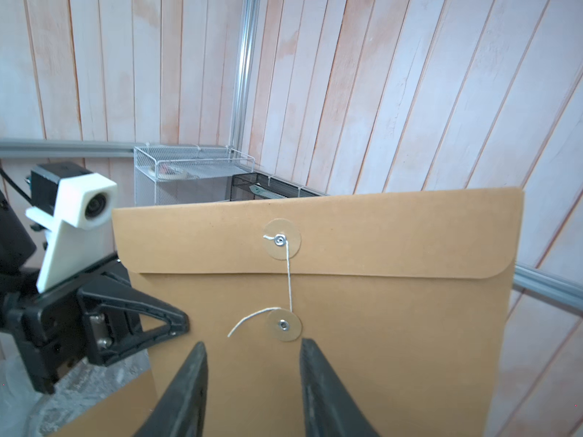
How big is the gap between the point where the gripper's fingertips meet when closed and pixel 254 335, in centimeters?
8.5

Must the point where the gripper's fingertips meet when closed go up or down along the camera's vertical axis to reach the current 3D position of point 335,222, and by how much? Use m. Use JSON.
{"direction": "up", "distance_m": 0.047}

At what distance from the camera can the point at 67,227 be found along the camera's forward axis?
154 mm

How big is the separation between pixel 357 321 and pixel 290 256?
56mm

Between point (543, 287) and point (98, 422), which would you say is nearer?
point (98, 422)

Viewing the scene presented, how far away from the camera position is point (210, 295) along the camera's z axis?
17.2cm

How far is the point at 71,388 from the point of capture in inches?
17.61

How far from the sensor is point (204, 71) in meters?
0.70

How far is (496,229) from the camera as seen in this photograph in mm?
137

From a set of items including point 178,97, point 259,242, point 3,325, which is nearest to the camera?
point 259,242

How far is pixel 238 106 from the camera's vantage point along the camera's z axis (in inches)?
32.06

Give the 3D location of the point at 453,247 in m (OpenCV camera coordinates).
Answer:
(0.083, 0.014, 0.141)

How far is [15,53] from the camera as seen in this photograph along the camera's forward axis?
1.231 ft

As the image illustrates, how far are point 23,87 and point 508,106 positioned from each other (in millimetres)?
919

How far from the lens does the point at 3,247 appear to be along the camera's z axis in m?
0.16

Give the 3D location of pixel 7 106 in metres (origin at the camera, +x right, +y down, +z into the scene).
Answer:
(-0.534, -0.198, 0.384)

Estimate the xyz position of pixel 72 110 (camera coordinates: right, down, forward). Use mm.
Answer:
(-477, -221, 466)

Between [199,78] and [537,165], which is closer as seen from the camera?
[537,165]

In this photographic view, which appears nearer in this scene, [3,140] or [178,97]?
[3,140]

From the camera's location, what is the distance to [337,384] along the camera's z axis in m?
0.07

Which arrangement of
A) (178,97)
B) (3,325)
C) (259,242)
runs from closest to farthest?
1. (259,242)
2. (3,325)
3. (178,97)

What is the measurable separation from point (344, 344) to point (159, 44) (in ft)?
2.42

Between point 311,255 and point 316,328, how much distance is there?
0.05 m

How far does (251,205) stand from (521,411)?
721 mm

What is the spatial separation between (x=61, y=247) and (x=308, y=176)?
2.123 ft

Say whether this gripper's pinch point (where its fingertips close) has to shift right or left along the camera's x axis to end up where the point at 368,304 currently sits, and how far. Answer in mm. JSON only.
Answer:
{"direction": "right", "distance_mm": 58}

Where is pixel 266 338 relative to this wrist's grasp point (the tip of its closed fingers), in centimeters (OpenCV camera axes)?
(-0.5, 2.9, 7.7)
